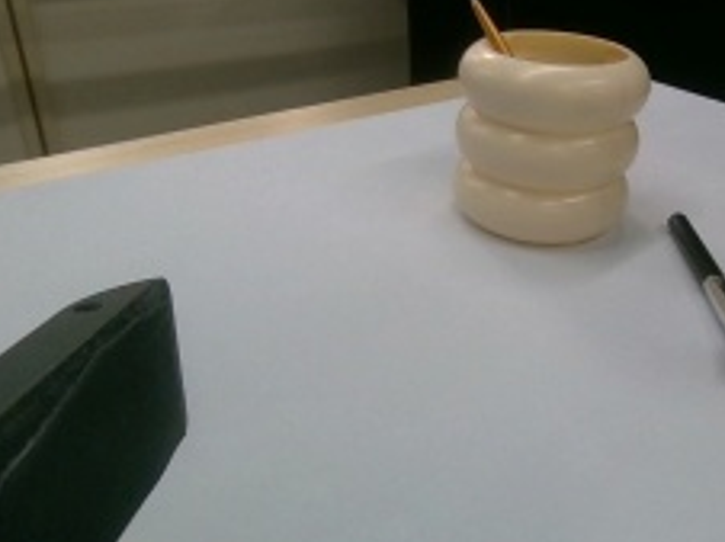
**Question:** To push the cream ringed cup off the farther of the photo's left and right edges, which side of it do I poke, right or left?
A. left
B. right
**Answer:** B

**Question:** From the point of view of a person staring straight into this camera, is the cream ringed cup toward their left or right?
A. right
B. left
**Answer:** B

